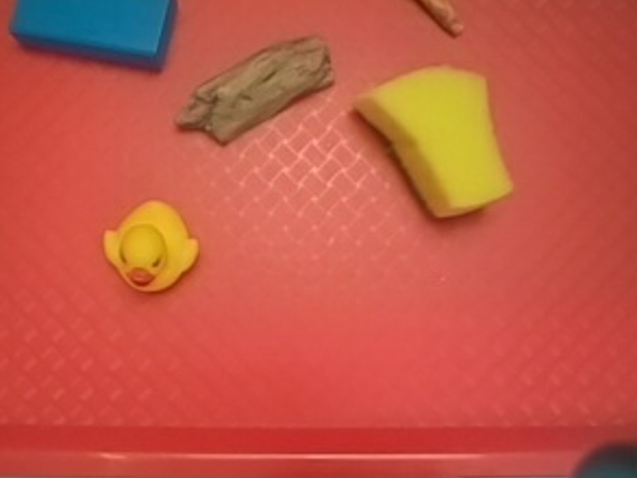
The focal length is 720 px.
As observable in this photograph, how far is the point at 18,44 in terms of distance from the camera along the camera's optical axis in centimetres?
29.0

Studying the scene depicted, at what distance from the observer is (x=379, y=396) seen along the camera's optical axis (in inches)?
10.86

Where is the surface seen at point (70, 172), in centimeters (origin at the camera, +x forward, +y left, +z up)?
(28.3, 9.8, 2.6)

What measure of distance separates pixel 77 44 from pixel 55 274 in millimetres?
89

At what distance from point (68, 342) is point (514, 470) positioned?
0.178 m

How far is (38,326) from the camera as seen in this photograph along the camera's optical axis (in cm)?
27.4

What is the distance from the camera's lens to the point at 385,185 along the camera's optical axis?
11.32 inches

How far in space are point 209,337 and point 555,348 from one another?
0.136 meters

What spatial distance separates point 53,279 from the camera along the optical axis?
277 millimetres

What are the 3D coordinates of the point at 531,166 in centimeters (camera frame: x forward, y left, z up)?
(29.2, -8.6, 2.9)

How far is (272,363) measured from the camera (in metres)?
0.276

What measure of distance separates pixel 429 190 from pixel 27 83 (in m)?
0.165

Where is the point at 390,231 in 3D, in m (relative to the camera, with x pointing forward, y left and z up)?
(0.285, -0.028, 0.003)

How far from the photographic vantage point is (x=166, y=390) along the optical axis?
273mm

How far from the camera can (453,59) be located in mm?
297

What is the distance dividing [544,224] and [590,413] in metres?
0.077

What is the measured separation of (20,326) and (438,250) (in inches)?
6.54

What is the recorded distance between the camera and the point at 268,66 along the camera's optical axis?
275mm
